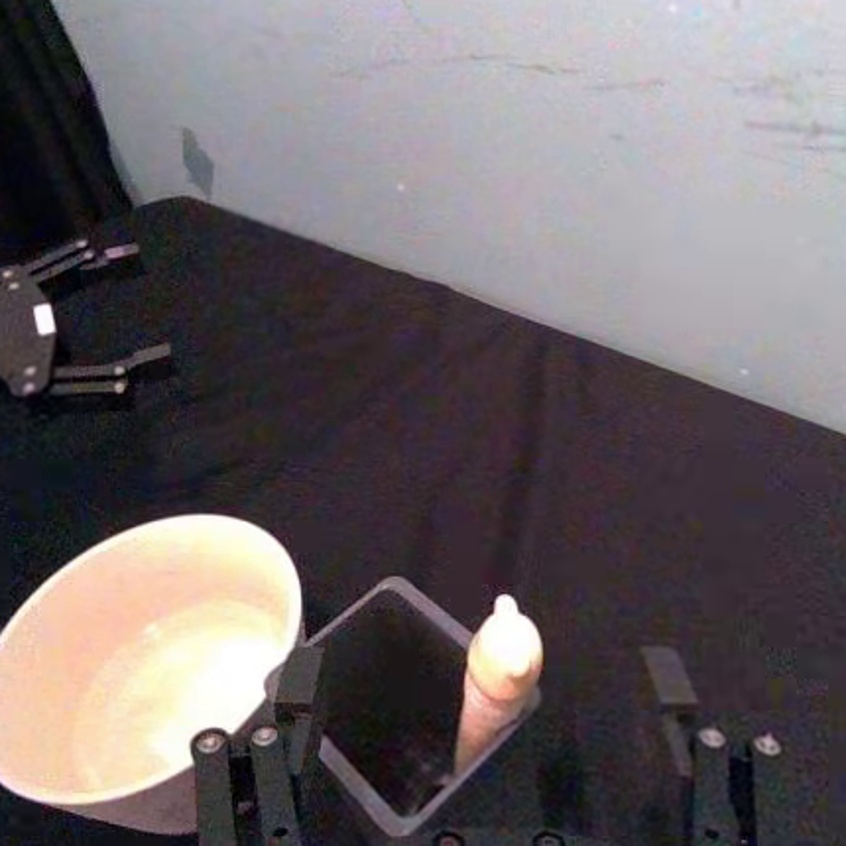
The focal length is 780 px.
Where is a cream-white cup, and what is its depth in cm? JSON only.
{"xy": [150, 642], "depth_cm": 36.1}
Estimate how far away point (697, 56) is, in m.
0.365
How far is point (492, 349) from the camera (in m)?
0.530
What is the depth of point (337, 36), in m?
0.544
